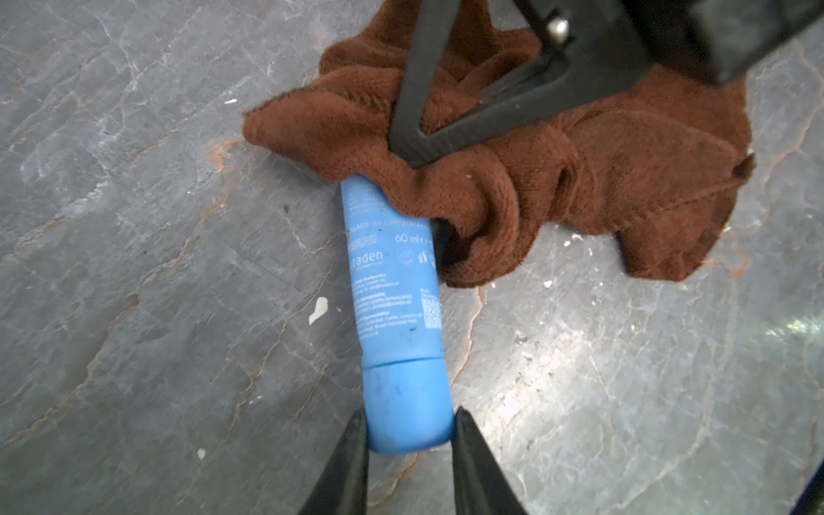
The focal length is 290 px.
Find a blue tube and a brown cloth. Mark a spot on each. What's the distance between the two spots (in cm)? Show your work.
Blue tube: pixel (407, 398), depth ≈ 8.3 cm
Brown cloth: pixel (636, 165), depth ≈ 13.1 cm
Gap across the image ≈ 12.9 cm
Depth gap = 13.1 − 8.3 = 4.8 cm
Total distance = √(gap across the image² + depth gap²) = √(12.9² + 4.8²) = 13.8 cm
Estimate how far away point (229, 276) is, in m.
0.124
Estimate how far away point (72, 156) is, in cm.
12.9
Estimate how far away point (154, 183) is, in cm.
13.0
